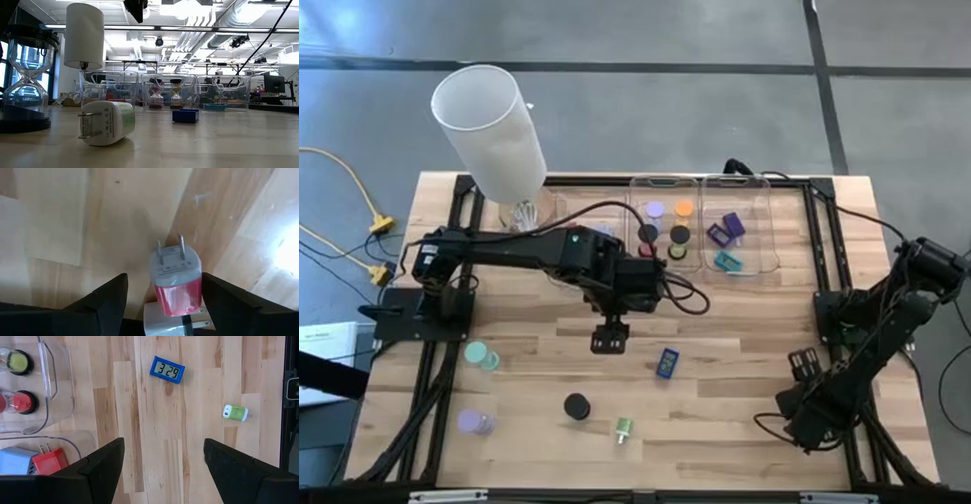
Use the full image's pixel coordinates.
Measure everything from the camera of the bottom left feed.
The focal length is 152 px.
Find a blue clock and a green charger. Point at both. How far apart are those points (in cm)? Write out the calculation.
Blue clock: at (167, 370), depth ≈ 29.3 cm
Green charger: at (235, 412), depth ≈ 29.5 cm
Gap in the image plane ≈ 15.8 cm
Depth gap = 29.5 - 29.3 = 0.2 cm
Distance = sqrt(gap in the image plane^2 + depth gap^2) = sqrt(15.8^2 + 0.2^2) = 15.8 cm
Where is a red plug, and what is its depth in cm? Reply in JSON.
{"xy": [49, 463], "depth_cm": 28.1}
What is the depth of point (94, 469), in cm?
6.4
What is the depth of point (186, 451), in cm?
32.9
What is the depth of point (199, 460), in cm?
33.3
